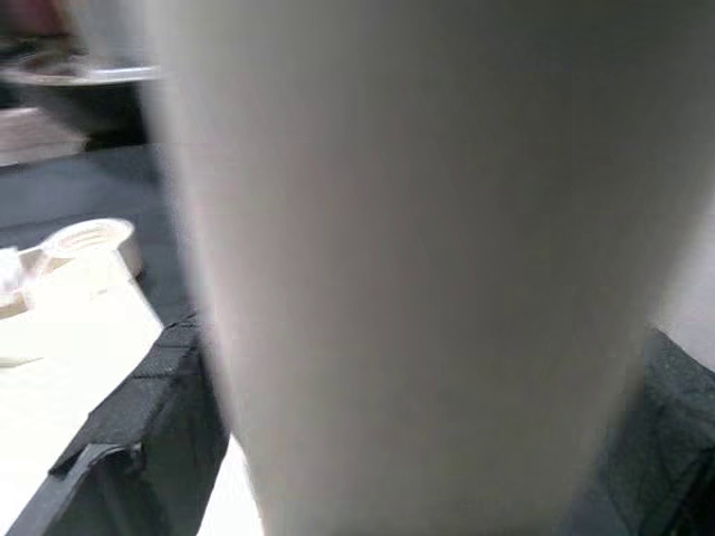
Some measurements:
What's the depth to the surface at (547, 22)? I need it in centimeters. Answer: 3.0 centimeters
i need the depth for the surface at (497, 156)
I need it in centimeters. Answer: 3.5 centimeters
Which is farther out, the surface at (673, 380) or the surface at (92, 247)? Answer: the surface at (92, 247)
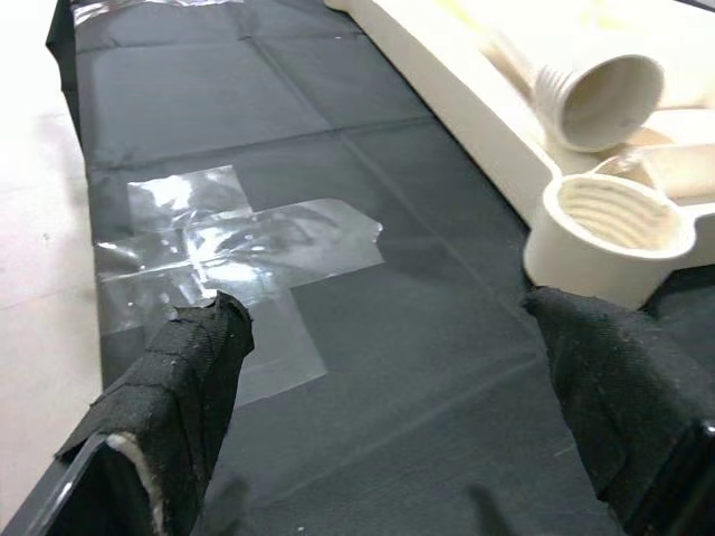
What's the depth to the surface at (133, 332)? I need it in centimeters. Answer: 18.4 centimeters
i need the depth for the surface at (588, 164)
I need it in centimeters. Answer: 24.1 centimeters
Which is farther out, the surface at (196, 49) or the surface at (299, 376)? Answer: the surface at (196, 49)
